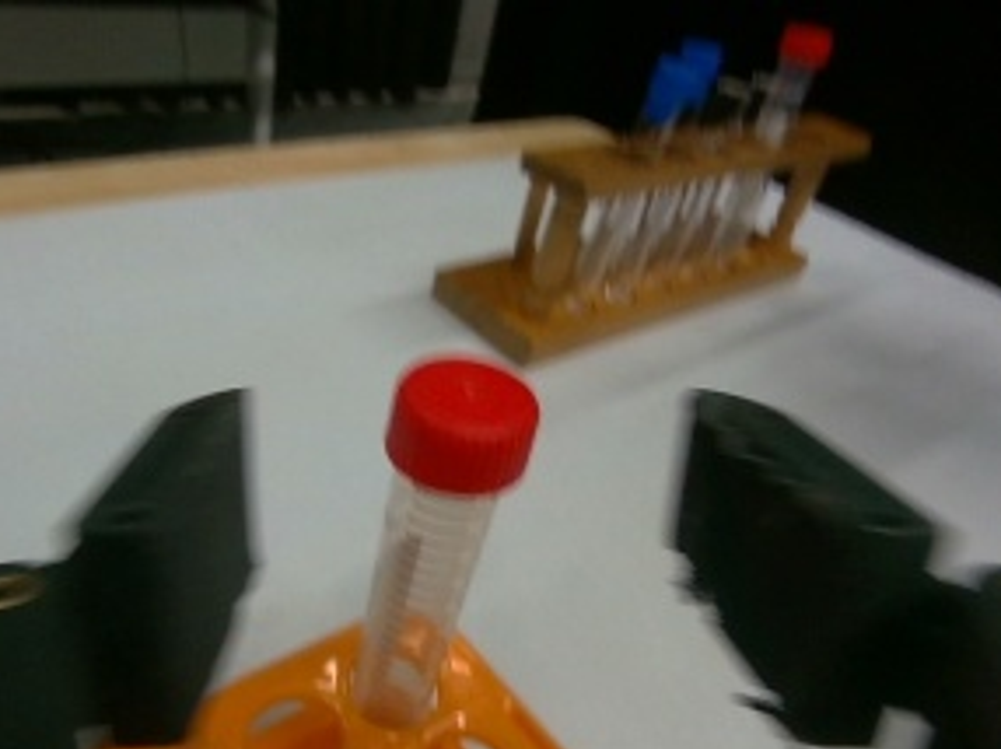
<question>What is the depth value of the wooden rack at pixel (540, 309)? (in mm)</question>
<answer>330 mm</answer>
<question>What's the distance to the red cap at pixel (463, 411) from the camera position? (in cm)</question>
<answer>10.4 cm</answer>
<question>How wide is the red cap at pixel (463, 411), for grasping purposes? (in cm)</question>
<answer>1.9 cm</answer>
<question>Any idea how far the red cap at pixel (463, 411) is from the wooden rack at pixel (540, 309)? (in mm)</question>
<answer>238 mm</answer>
